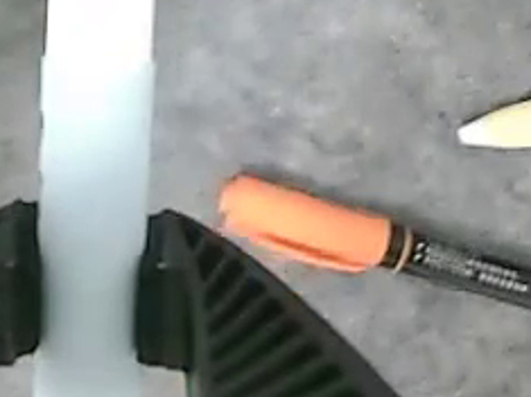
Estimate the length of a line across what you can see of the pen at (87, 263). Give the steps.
Real span ≈ 1.2 cm
Opposite edges: (43, 262), (136, 266)
Span in the image = √((136 − 43)² + (266 − 262)²) = 93 px
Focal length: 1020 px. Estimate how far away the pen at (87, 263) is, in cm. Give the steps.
Depth = focal length × real span / span in the image = 1020 × 1.2 / 93 = 13.2 cm
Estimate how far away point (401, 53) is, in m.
0.247
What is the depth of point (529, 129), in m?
0.242
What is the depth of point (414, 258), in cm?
24.7
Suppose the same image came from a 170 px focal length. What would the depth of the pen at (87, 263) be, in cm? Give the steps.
Depth = focal length × real span / span in the image = 170 × 1.2 / 93 = 2.2 cm
